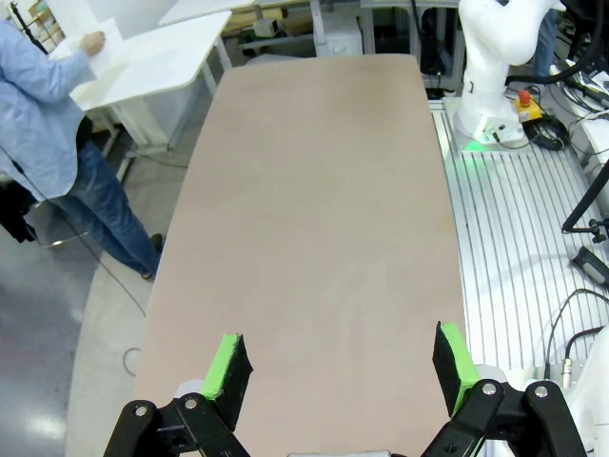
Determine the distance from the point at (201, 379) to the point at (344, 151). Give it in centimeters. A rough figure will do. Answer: ~56 cm.
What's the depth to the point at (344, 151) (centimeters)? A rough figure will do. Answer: ~76 cm.
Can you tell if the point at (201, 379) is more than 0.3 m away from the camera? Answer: Yep.
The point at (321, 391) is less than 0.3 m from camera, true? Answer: Nope.
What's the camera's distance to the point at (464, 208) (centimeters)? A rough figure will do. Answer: ~80 cm.
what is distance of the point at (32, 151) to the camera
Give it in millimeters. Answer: ~803 mm.
